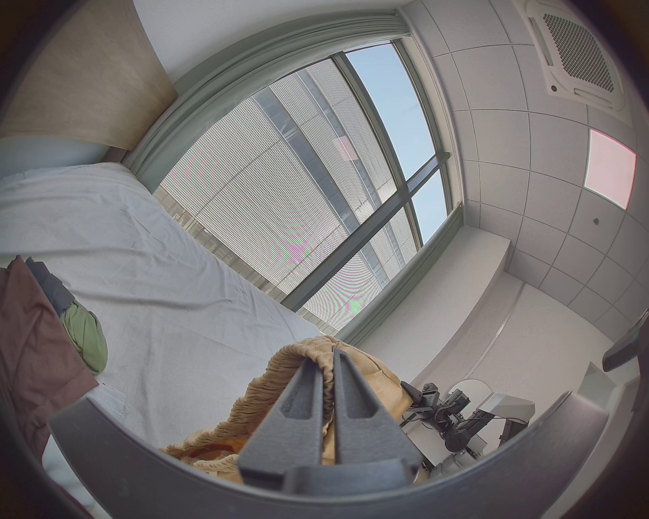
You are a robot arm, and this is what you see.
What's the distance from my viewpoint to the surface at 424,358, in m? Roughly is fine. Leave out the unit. 1.58
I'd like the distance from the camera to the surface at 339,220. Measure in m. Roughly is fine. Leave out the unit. 1.53
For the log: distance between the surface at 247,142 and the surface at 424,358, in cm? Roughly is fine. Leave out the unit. 249
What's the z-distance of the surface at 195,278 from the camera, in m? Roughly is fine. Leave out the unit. 0.63
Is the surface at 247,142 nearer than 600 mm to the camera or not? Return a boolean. False
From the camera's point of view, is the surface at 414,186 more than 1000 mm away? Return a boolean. True
